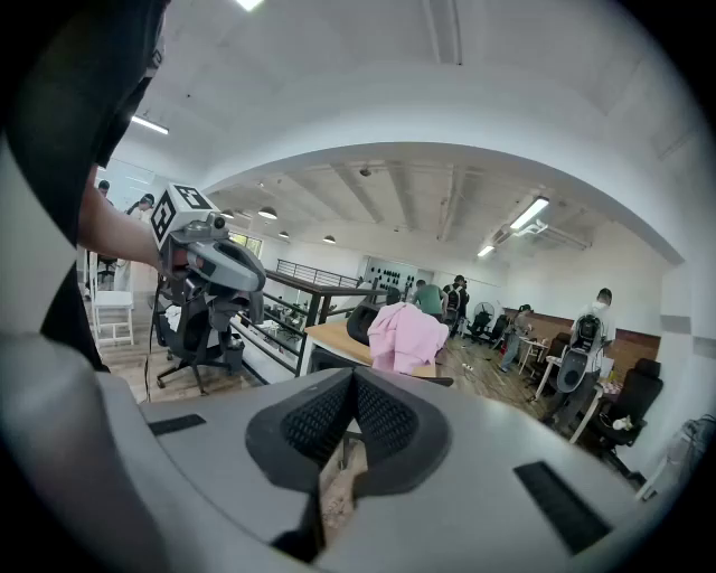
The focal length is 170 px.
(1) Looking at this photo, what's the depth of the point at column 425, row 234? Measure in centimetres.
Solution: 500.7 centimetres.
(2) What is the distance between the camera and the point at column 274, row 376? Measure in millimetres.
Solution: 1347 millimetres.
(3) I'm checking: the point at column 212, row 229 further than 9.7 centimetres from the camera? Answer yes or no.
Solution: Yes.
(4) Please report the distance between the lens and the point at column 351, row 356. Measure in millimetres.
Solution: 893 millimetres.
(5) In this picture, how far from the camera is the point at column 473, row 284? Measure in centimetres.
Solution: 460.5 centimetres.
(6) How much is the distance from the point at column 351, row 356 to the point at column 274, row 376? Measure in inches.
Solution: 37.8 inches.
